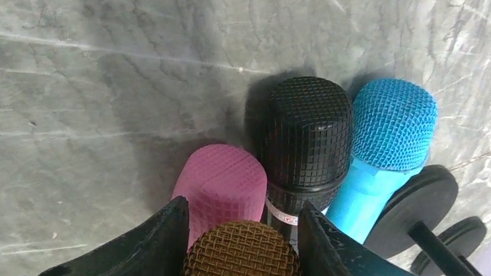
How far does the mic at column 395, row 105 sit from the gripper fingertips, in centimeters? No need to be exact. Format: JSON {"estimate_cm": 9}
